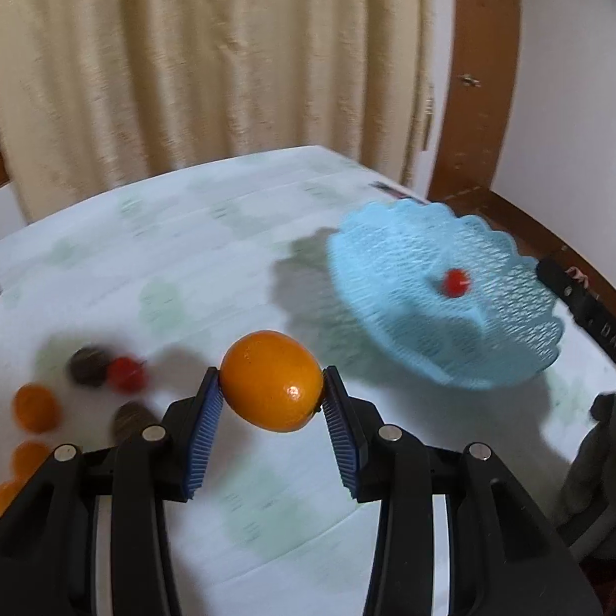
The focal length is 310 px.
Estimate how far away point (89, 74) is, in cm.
35.9
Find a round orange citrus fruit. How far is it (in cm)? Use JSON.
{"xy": [270, 380], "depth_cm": 10.2}
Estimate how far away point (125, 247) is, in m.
0.328
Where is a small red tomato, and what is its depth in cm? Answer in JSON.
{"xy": [126, 373], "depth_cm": 19.0}
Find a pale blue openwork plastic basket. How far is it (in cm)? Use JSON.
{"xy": [390, 256], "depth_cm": 28.5}
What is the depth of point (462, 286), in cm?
24.7
